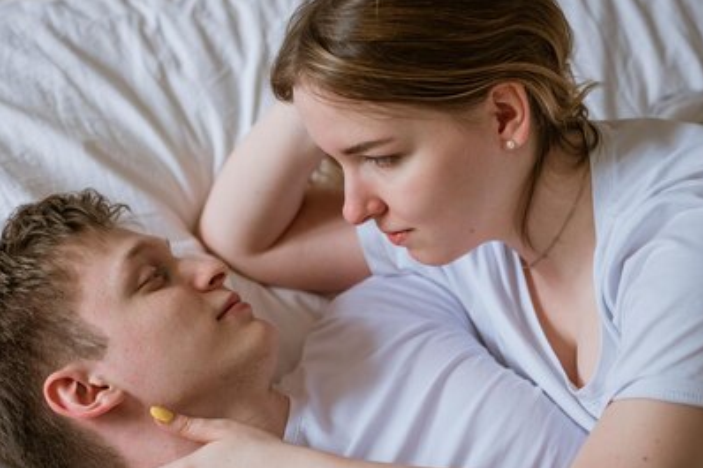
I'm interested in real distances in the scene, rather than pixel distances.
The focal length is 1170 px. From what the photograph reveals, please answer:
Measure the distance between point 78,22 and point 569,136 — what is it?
744 mm

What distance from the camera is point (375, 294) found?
55.3 inches

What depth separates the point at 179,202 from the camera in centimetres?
148

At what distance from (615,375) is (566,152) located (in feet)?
0.82

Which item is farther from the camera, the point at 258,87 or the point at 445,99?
the point at 258,87

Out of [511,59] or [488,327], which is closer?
[511,59]

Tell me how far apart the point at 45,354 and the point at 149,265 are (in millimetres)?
144

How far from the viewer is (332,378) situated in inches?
51.1

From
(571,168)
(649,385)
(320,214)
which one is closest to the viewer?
(649,385)

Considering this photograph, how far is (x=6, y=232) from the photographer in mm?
1271

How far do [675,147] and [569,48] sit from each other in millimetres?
147

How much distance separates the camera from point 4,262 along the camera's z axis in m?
1.23

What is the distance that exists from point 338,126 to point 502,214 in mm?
205

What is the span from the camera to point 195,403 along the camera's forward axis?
3.95 ft

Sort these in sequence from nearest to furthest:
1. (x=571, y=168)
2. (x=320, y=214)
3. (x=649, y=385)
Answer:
(x=649, y=385), (x=571, y=168), (x=320, y=214)

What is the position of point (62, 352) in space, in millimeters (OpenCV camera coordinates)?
(-299, 122, 1189)

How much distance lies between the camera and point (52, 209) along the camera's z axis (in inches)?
50.2

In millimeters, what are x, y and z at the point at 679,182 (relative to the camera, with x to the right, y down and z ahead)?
(317, -49, 1148)

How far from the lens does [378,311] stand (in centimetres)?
137

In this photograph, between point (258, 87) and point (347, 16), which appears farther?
point (258, 87)

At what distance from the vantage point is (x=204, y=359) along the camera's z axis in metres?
1.20

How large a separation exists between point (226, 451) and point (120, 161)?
0.48 m

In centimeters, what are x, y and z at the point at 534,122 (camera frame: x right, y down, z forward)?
(18, -11, 115)
